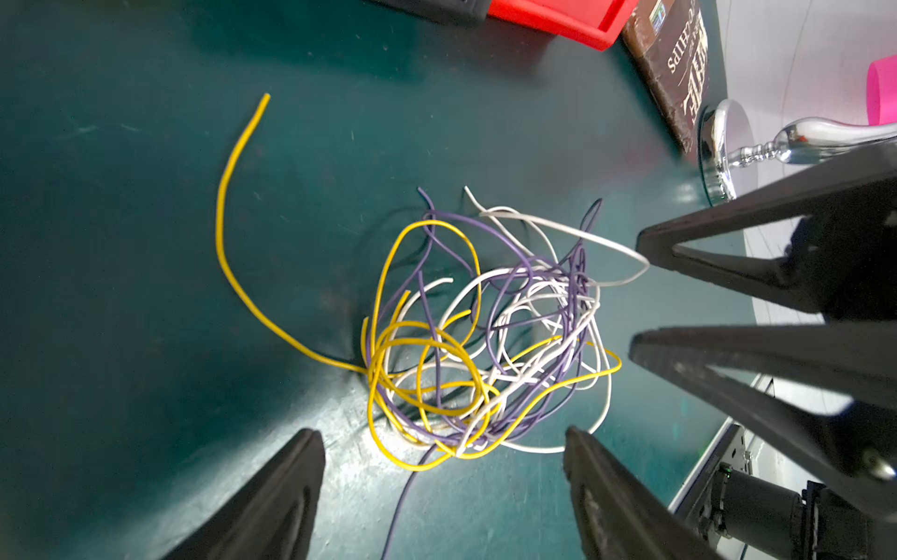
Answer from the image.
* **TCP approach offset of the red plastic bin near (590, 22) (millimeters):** 179
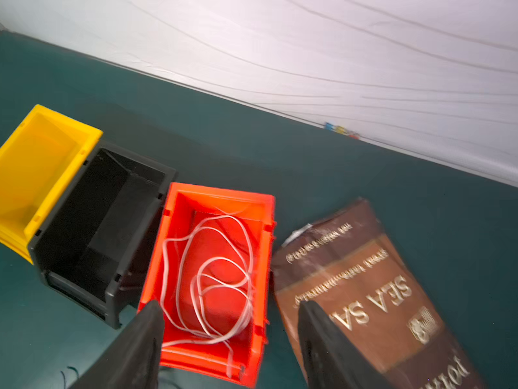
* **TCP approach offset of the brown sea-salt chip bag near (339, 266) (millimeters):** 137
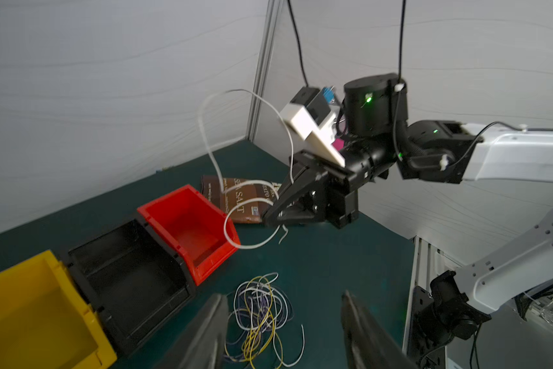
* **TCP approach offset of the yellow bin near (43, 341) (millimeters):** 118
